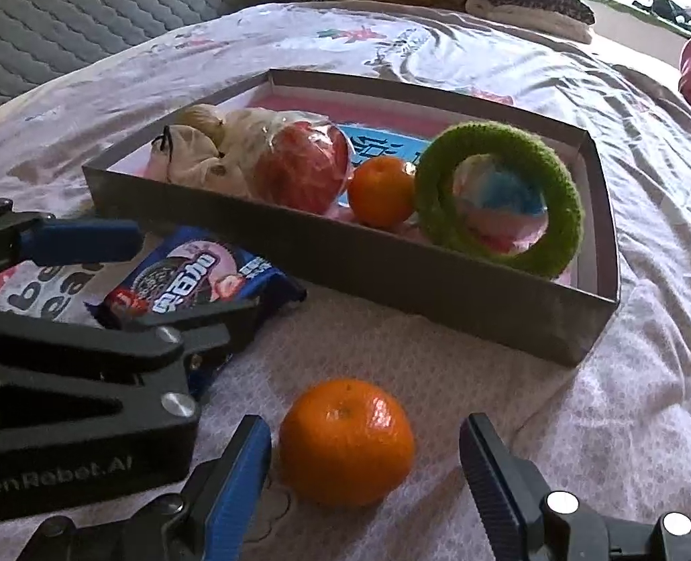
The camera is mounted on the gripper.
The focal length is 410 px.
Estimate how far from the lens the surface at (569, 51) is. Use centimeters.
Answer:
I'd say 62.2 centimeters.
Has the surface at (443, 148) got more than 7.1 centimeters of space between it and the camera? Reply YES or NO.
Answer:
YES
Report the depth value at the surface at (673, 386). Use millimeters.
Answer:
Roughly 136 millimeters.
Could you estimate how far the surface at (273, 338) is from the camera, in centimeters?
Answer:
Somewhere near 16.0 centimeters.
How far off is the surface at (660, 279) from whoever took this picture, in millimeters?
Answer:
Around 187 millimeters.
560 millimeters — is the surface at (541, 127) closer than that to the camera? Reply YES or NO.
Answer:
YES
